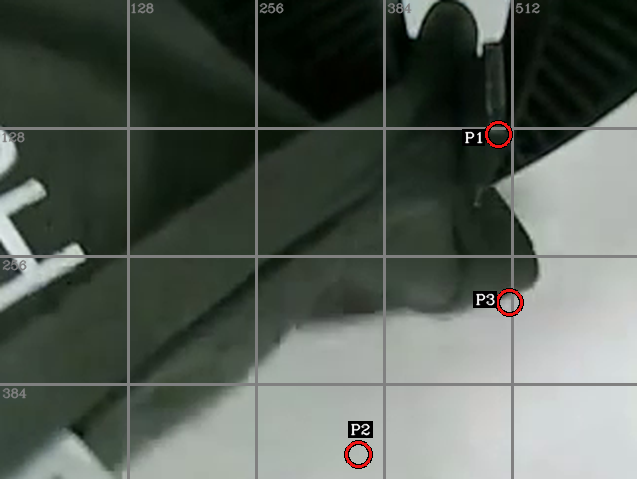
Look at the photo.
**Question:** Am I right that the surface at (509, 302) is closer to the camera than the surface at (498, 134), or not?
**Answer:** Nope.

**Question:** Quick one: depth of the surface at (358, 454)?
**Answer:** 6.6 inches.

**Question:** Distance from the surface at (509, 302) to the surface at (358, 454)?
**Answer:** 1.7 inches.

